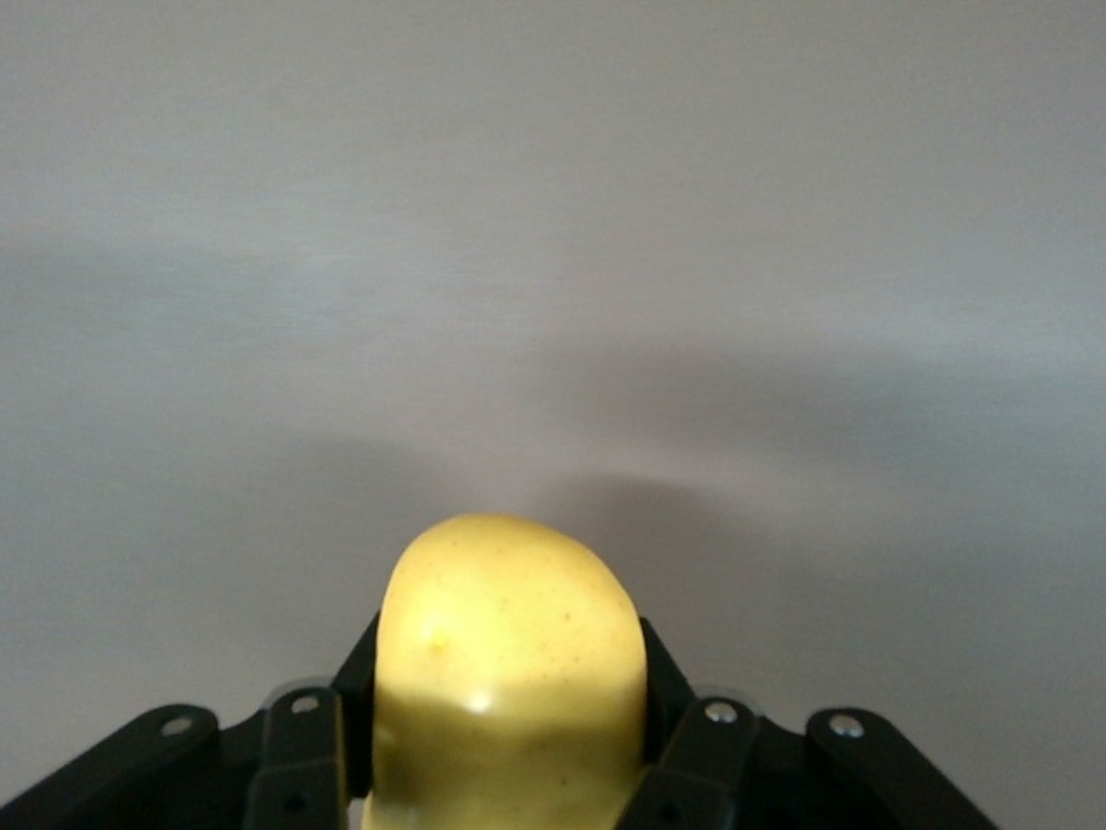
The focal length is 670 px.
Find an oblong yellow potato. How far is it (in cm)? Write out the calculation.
Pixel: (508, 695)
Opposite edges: (376, 668), (646, 683)
Apparent span = sqrt((646 - 376)^2 + (683 - 668)^2) = 270 px
True span ≈ 5.0 cm
Depth = focal length * true span / apparent span = 670 * 5.0 / 270 = 12.4 cm
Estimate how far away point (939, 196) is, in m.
0.200
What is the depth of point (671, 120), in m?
0.203
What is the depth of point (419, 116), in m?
0.208
